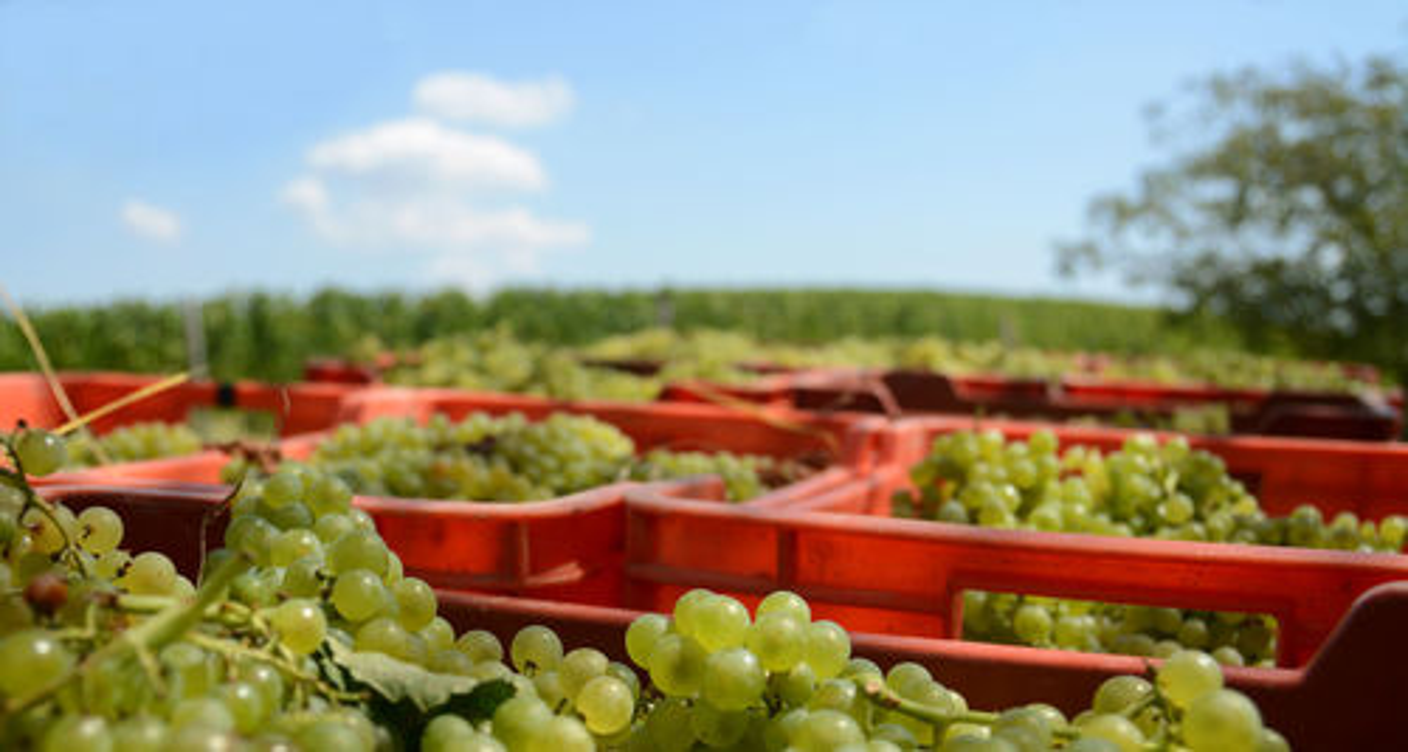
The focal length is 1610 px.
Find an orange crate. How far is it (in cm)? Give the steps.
Position in the image: (570, 519)
Endpoints: (74, 480), (874, 463)
Size in pixels = √((874 - 74)² + (480 - 463)²) = 800 px
Physical size ≈ 50.0 cm
Depth = focal length · physical size / size in pixels = 1610 · 50.0 / 800 = 100.6 cm
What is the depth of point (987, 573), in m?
0.91
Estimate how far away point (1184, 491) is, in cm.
121.4
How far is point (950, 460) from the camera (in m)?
1.24
